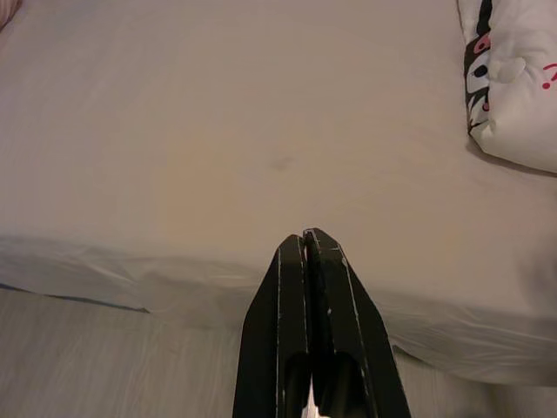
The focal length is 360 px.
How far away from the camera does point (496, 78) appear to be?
433 millimetres

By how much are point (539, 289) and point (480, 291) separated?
6.1 cm

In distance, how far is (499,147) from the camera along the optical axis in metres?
0.414

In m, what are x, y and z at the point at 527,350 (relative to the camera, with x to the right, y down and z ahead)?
(0.285, 0.164, 0.409)

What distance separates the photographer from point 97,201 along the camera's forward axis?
1.511ft

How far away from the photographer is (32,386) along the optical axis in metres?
0.830

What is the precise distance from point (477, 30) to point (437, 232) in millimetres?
324

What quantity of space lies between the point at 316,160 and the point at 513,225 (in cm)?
24.1

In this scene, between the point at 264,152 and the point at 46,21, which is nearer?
the point at 264,152

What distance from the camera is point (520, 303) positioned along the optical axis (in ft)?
1.235

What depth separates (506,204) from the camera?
16.44 inches

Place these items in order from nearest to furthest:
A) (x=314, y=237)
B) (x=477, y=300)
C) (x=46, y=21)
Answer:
(x=314, y=237) < (x=477, y=300) < (x=46, y=21)

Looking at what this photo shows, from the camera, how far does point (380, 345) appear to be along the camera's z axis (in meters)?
0.068

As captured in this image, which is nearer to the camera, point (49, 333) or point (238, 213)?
point (238, 213)

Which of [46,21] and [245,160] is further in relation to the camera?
[46,21]

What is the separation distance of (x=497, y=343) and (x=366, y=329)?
43.4 cm

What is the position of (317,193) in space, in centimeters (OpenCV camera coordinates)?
(4.5, -1.7, 43.7)

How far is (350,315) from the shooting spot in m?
0.071

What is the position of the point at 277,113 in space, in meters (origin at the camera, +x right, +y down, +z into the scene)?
(-0.004, -0.132, 0.500)

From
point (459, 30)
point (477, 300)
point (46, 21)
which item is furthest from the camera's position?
point (46, 21)

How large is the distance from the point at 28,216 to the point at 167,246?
205mm

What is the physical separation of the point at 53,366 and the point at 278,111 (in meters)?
0.810

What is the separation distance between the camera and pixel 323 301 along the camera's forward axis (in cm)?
7.5
